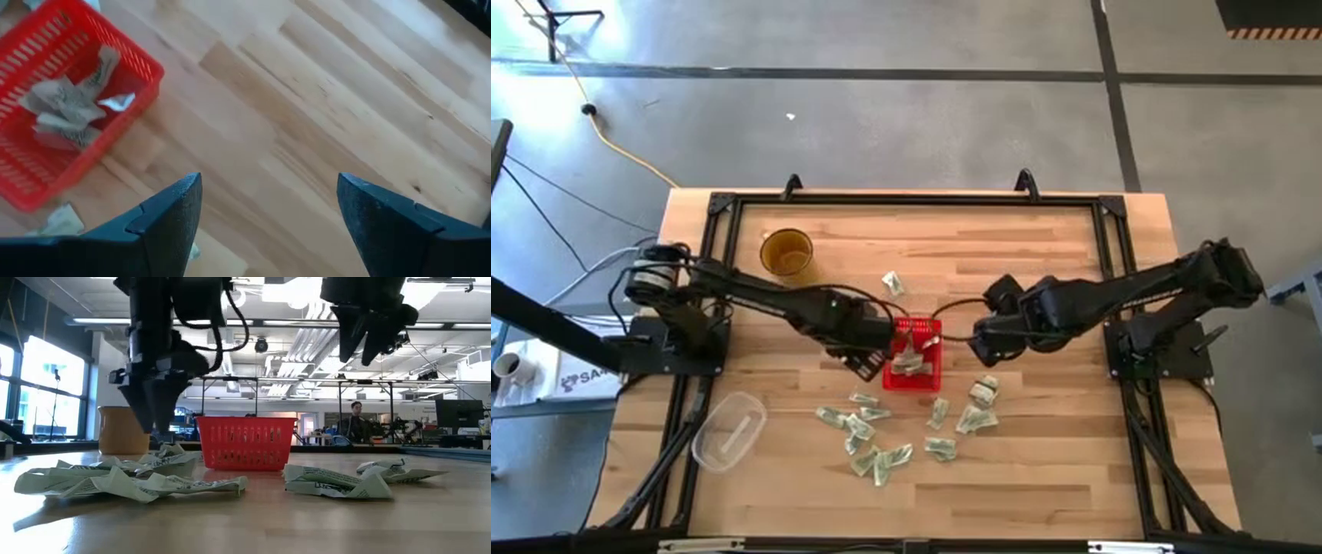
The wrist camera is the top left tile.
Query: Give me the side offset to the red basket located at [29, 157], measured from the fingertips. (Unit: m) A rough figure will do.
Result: 0.21 left
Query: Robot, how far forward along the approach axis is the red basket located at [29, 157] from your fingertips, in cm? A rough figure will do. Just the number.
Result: 11
